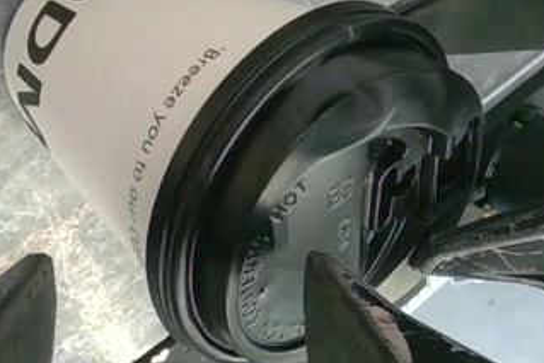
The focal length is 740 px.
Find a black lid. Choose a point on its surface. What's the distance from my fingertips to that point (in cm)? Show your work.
Where the fingertips would meet: pixel (176, 270), depth ≈ 14.9 cm
Black lid: pixel (326, 154), depth ≈ 14.2 cm
Ahead = object depth − fingertip depth = 14.2 − 14.9 = -0.7 cm
Right of the fingertips ≈ 2.9 cm
Down from the fingertips ≈ -2.3 cm
Distance = √(ahead² + right² + down²) = √((-0.7)² + 2.9² + (-2.3)²) = 3.8 cm
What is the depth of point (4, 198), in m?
0.251
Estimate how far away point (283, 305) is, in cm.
15.9
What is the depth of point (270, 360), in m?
0.168
